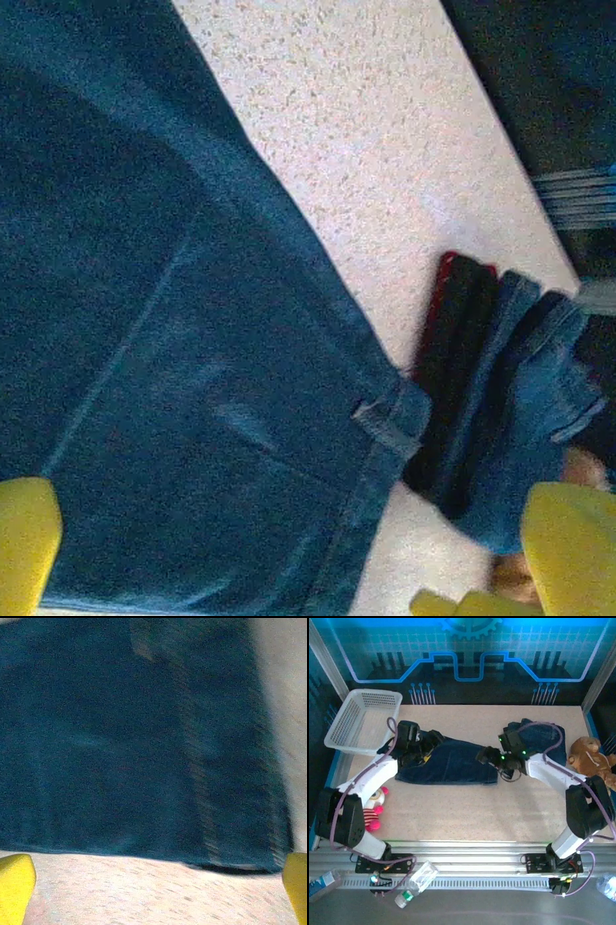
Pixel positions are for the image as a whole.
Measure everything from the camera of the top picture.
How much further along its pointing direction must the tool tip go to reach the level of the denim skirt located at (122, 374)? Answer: 4.9 inches.
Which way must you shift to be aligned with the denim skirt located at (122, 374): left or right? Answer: Left.
